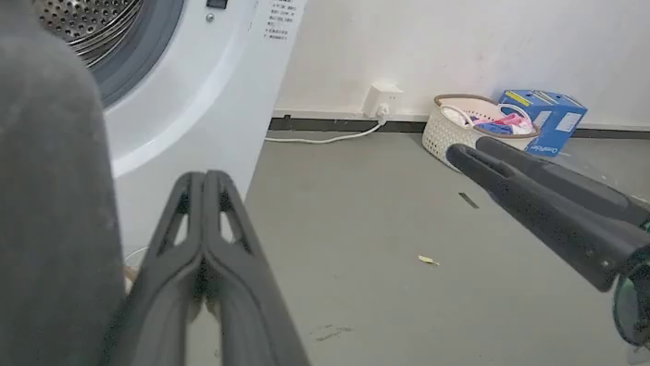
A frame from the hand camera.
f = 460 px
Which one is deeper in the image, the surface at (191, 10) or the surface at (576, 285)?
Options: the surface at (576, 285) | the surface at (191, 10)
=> the surface at (576, 285)
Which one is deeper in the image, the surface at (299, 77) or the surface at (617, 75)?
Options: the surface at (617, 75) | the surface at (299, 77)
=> the surface at (617, 75)
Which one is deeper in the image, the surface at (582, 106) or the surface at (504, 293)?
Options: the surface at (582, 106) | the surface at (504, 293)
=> the surface at (582, 106)
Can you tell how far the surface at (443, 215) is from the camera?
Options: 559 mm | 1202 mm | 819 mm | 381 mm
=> 1202 mm
